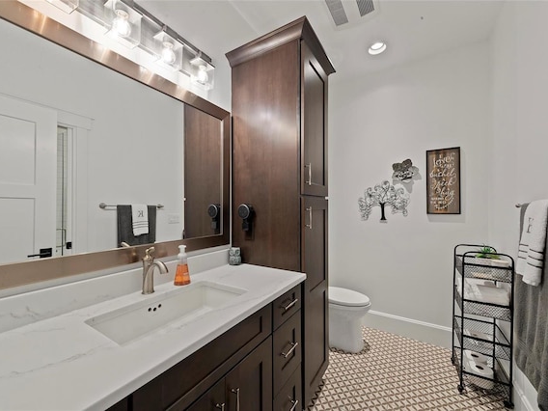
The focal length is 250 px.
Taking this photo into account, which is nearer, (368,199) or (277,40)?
(277,40)

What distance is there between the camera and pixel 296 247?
151cm

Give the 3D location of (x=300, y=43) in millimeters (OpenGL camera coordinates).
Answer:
(154, 954, -1498)

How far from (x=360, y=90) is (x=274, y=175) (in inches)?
70.2

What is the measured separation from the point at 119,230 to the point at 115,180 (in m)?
0.23

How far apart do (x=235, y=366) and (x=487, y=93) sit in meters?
2.74

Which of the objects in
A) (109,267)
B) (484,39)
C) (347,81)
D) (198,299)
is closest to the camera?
(109,267)

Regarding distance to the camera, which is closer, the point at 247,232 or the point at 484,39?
the point at 247,232

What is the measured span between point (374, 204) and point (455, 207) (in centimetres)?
68

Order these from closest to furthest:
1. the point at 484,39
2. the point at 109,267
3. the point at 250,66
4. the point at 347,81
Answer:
1. the point at 109,267
2. the point at 250,66
3. the point at 484,39
4. the point at 347,81

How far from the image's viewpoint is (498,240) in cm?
193

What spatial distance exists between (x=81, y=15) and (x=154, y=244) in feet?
3.51

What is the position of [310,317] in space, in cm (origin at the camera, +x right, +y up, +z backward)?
(22, -70, -157)

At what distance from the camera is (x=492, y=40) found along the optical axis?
6.74 ft

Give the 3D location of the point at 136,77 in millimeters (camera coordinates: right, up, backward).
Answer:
(-686, 636, -1254)

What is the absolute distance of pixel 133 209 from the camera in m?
1.24

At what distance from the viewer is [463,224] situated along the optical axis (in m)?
2.23

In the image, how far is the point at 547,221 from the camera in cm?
111

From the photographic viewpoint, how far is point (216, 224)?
1707 mm

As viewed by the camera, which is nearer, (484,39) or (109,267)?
(109,267)

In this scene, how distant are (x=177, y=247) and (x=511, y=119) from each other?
7.45 feet

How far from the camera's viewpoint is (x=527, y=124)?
146 centimetres

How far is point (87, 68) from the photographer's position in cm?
107
